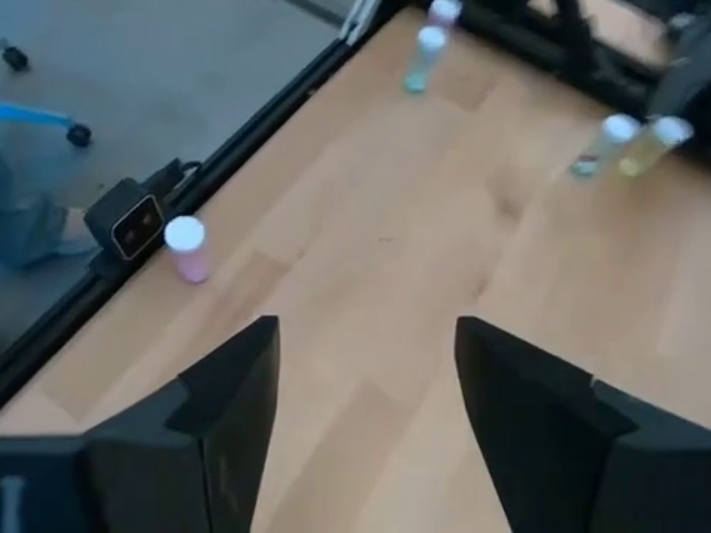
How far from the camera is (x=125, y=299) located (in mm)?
357

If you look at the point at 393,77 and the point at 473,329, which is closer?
the point at 473,329

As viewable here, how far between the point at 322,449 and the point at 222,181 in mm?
242

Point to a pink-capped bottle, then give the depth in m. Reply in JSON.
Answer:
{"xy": [184, 246], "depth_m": 0.318}

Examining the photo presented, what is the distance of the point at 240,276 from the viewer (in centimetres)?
38.1

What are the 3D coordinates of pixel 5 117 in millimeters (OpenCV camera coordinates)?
(-964, -410, 1255)

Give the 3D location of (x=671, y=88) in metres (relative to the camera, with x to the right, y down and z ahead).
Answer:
(0.318, -0.180, 0.506)

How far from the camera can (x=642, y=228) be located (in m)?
0.471

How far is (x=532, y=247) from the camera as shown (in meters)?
0.440

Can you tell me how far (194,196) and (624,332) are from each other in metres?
0.379

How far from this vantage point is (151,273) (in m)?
0.371

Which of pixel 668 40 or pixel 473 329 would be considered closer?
pixel 473 329

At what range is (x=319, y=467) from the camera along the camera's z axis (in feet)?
1.075

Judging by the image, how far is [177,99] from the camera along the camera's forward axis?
149.5cm

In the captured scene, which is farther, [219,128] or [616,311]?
[219,128]

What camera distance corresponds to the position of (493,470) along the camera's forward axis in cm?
9.2

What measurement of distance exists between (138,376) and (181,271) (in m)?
0.081

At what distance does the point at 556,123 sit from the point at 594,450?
0.515m
